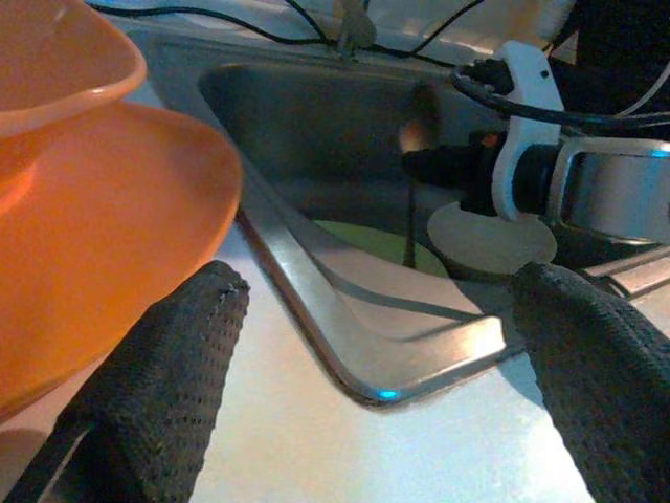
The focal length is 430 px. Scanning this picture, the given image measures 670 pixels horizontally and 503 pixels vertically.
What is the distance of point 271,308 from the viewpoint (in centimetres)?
17.1

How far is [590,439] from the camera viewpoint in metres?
0.070

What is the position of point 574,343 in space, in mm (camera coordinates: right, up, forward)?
(42, -16, 76)

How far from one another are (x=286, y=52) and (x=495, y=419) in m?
0.414

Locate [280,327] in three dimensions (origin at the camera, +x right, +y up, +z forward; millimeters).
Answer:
(-23, -29, 166)

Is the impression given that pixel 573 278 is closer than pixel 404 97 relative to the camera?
Yes

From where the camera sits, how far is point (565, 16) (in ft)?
1.756

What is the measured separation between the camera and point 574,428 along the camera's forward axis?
7.5 centimetres

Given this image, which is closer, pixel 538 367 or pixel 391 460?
pixel 538 367

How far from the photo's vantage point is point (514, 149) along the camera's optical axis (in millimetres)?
240

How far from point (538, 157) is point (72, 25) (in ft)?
0.762

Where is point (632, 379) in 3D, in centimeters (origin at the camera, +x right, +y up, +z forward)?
(4.3, -1.9, 6.2)

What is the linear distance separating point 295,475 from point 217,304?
0.245 ft

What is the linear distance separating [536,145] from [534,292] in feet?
0.587

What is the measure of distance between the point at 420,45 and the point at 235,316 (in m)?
0.592

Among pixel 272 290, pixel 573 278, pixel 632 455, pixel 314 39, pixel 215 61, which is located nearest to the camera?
pixel 632 455

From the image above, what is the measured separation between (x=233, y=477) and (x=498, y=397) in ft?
0.360

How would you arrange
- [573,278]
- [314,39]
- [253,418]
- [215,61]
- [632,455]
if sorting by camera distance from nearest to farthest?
[632,455] → [573,278] → [253,418] → [215,61] → [314,39]

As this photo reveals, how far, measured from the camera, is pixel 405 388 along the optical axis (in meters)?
0.157

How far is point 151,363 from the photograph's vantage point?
6.2 centimetres

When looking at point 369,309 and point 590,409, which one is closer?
point 590,409

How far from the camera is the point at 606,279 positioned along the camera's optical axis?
0.813ft

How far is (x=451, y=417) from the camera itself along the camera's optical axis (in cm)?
16.0
